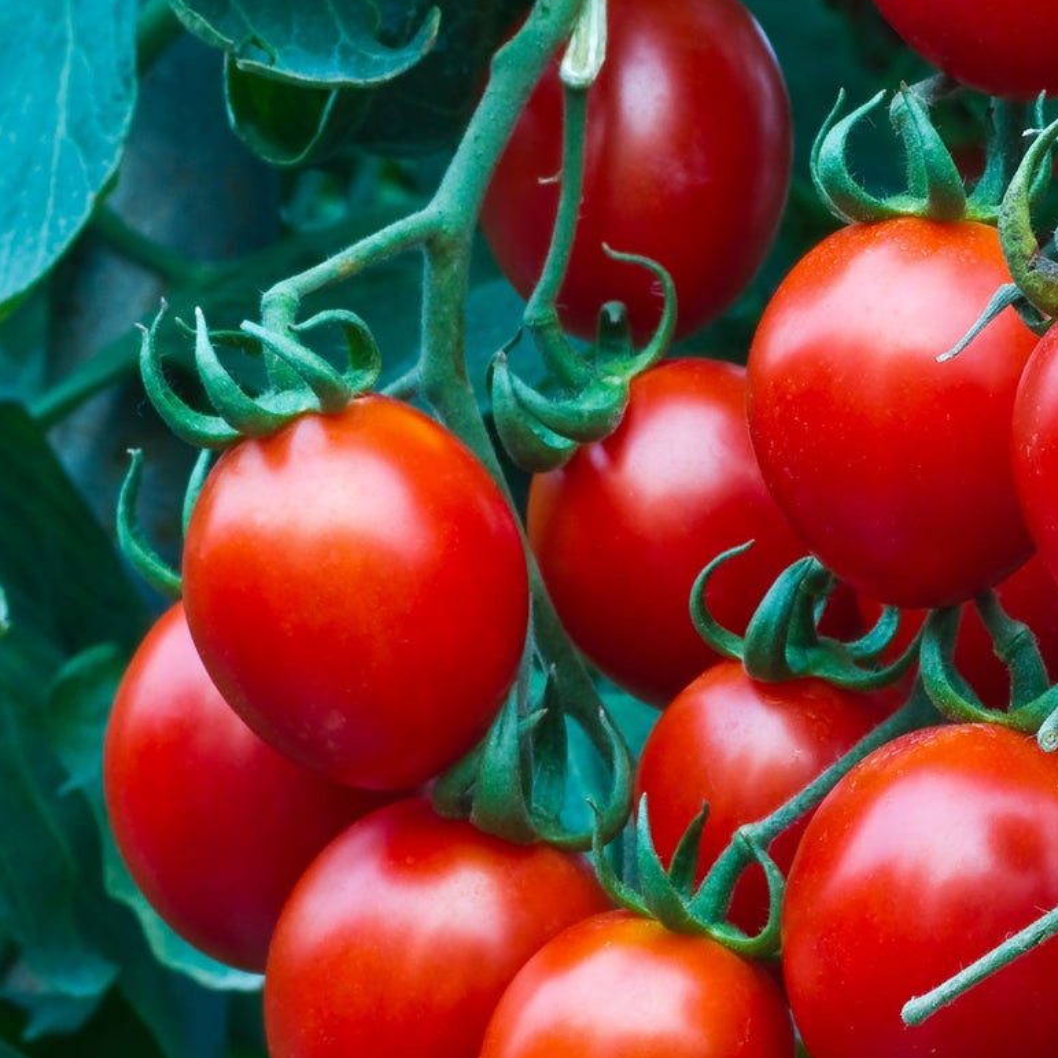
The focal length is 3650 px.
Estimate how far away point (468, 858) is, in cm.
39.0
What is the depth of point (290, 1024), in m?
0.391
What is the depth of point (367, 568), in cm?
37.4
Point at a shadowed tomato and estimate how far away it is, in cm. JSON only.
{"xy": [360, 590], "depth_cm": 37.4}
